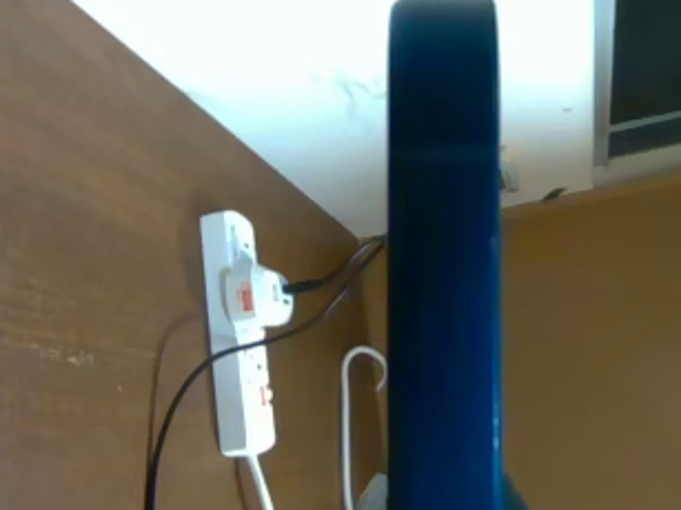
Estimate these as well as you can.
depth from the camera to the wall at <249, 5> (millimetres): 547
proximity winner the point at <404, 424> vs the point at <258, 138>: point at <404, 424>
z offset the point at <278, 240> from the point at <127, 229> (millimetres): 258
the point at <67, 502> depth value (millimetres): 430
